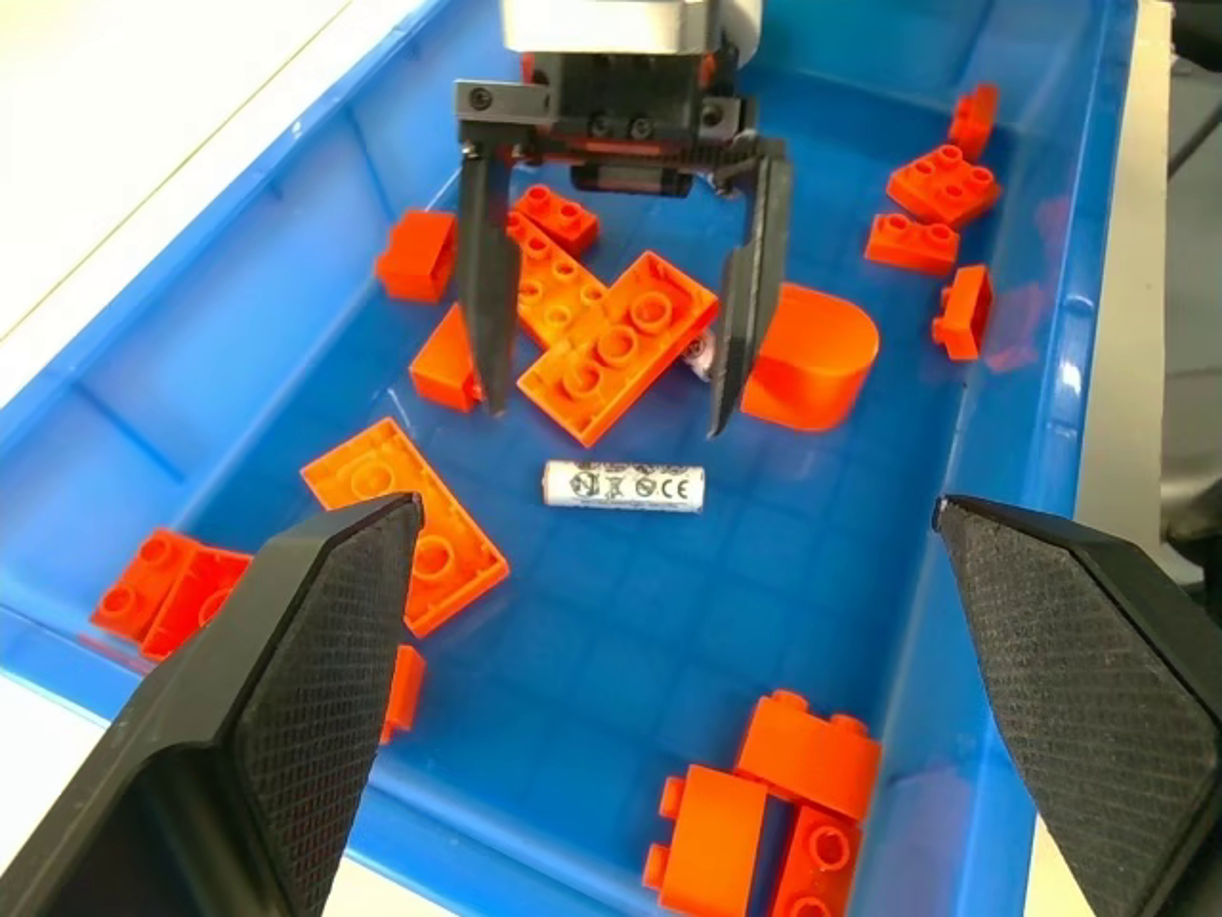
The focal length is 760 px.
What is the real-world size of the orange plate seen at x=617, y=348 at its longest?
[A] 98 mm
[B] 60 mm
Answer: [B] 60 mm
